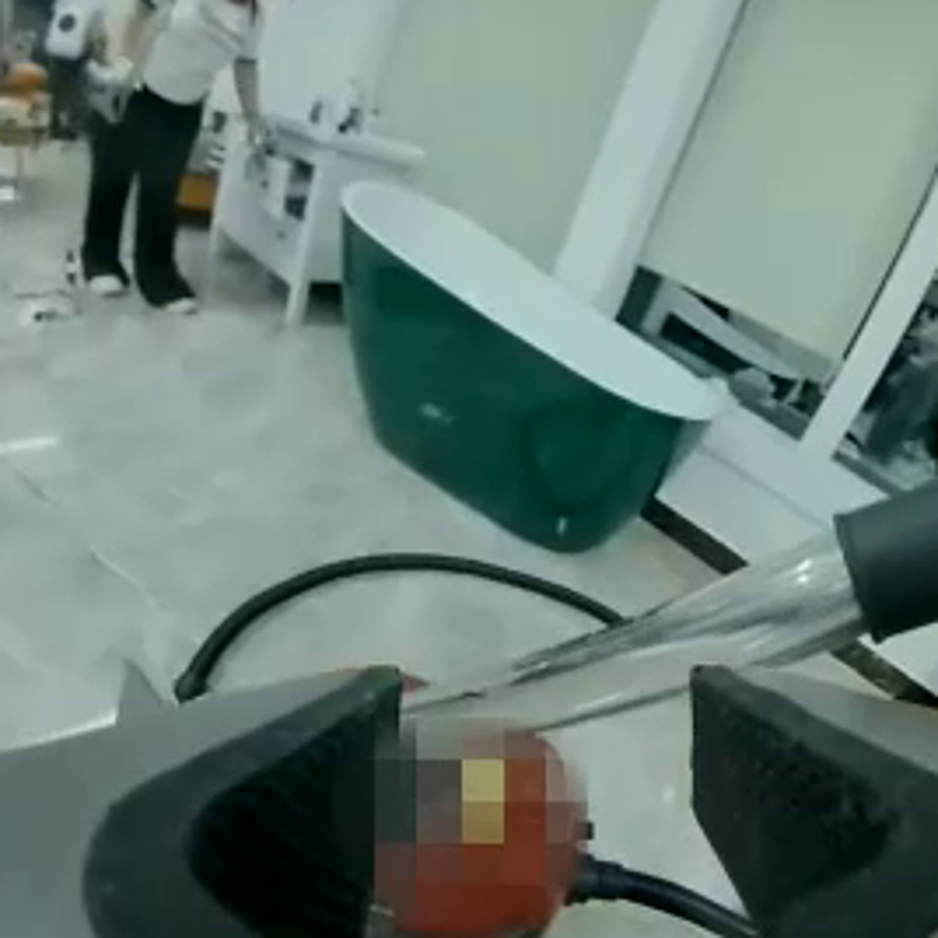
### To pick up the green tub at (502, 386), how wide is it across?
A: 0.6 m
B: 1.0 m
B

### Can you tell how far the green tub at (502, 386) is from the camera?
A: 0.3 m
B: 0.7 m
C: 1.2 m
C

